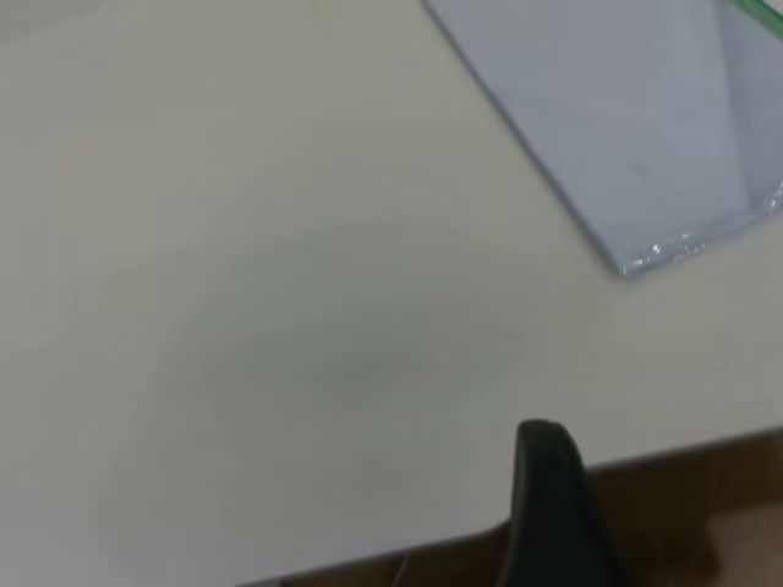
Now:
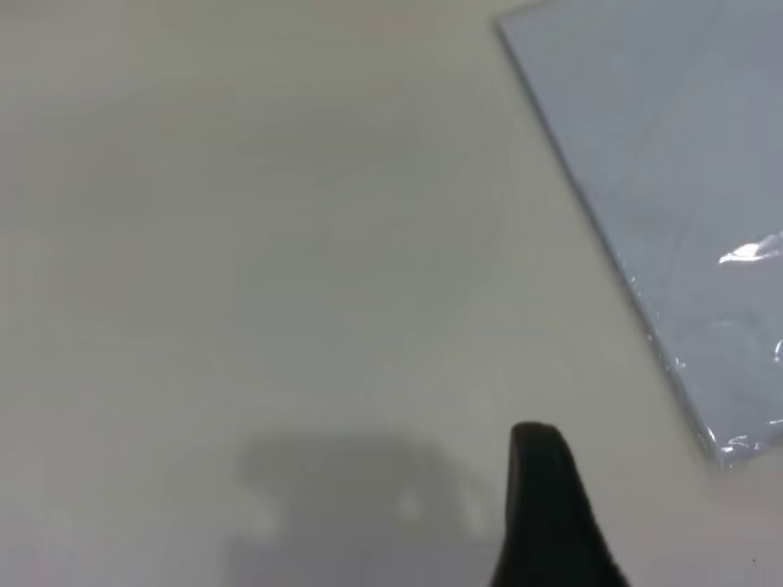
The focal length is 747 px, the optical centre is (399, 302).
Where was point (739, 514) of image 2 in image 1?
[647, 317]
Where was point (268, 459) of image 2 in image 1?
[246, 307]
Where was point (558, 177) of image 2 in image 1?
[472, 91]
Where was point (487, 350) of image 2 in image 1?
[424, 215]
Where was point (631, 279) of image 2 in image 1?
[537, 154]
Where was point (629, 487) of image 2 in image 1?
[550, 304]
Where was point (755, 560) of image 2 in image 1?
[666, 351]
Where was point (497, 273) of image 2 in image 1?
[428, 160]
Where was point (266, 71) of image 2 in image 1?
[238, 42]
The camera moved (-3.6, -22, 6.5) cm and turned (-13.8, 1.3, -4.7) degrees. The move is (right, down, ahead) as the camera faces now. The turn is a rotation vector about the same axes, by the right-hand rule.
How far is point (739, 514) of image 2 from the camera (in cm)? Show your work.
Same point in image 1: (647, 317)
Lens distortion: small
With the camera's turn undone = (647, 317) rotated by (13.8, -1.3, 4.7) degrees = (639, 155)
Parallax in y = 155 - 514 = -359 px
Pixels from centre = 155 - 302 = -147 px
Depth = (focal length * move down - pixels from centre * move ahead) / parallax = (747 * (-22) - (-147) * 6.5) / (-359) = (-16434 - (-955.5)) / (-359) = -15478.5 / (-359) = 43.1 cm
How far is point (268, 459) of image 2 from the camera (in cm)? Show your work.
Same point in image 1: (246, 307)
Lens distortion: small
With the camera's turn undone = (246, 307) rotated by (13.8, -1.3, 4.7) degrees = (231, 110)
Parallax in y = 110 - 459 = -349 px
Pixels from centre = 110 - 302 = -192 px
Depth = (focal length * move down - pixels from centre * move ahead) / parallax = (747 * (-22) - (-192) * 6.5) / (-349) = (-16434 - (-1248)) / (-349) = -15186 / (-349) = 43.5 cm
